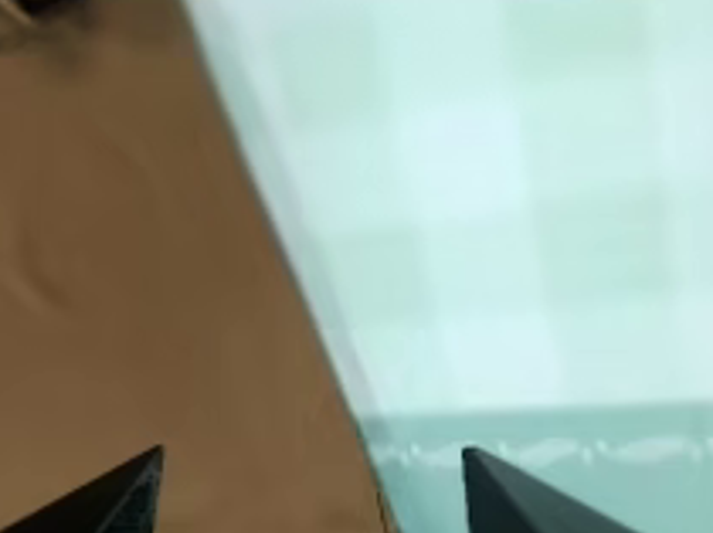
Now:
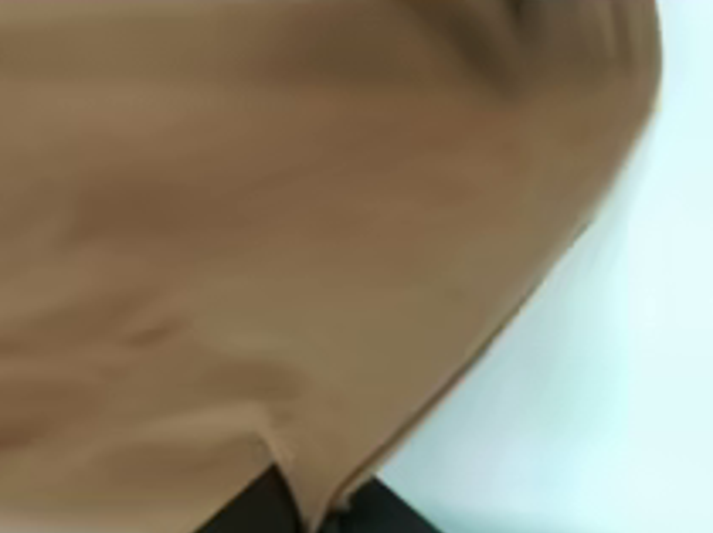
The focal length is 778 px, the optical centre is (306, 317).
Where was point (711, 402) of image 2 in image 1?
[345, 315]
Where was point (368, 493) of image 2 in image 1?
on the gripper
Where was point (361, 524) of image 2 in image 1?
on the gripper
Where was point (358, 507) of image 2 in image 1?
on the gripper
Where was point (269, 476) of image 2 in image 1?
on the gripper
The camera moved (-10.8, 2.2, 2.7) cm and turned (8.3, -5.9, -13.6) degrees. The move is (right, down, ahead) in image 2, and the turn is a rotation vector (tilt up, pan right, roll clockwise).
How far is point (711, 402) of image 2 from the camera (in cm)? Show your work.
In image 1: (345, 315)
Lens distortion: small
With the camera's turn undone = (345, 315) rotated by (-8.3, 5.9, 13.6) degrees = (412, 447)
Parallax in x = 412 − 711 = -299 px
Pixels from centre = 412 − 306 = 106 px
Depth = (focal length × move right − pixels from centre × move ahead) ÷ parallax = (778 × (-10.8) − 106 × 2.7) ÷ (-299) = (-8402.4 − 286.2) ÷ (-299) = -8688.6 ÷ (-299) = 29.1 cm
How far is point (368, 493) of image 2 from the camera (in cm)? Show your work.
In image 1: it moves with the camera, so can't triangulate
Estimated depth ≈ 16.0 cm
